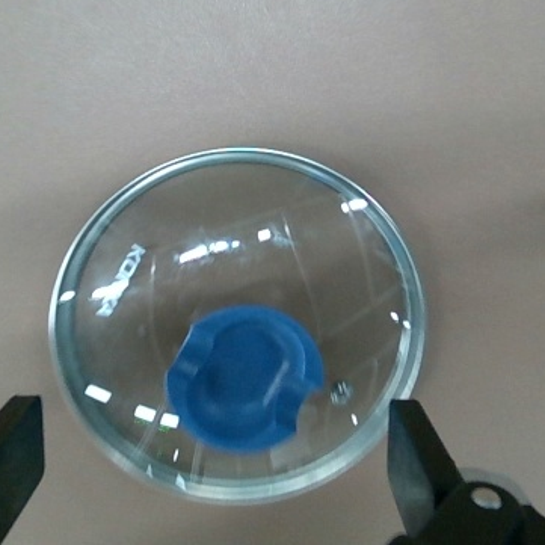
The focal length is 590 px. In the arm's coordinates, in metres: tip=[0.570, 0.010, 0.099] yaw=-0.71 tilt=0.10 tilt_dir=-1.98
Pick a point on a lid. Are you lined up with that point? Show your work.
Lid: pixel (251, 258)
Spot straight below the gripper: (223, 315)
Offset right in the image ≈ 0.012 m
Offset up in the image ≈ 0.010 m
Image right, in the arm's axes = (cos(yaw), sin(yaw)) = (cos(-0.71), sin(-0.71)) = (0.758, -0.652)
Image up, in the arm's axes = (-sin(yaw), cos(yaw)) = (0.652, 0.758)
Move = offset right * image right + offset up * image up = 0.012 * (0.758, -0.652) + 0.010 * (0.652, 0.758) = (0.016, 0.000) m
New position = tip + move = (0.570, 0.010) + (0.016, 0.000) = (0.586, 0.010) m
Length of the move = sqrt(0.016^2 + 0.000^2) = 0.016 m
Lined up (within 0.02 m)? 0.016 < 0.02, so yes
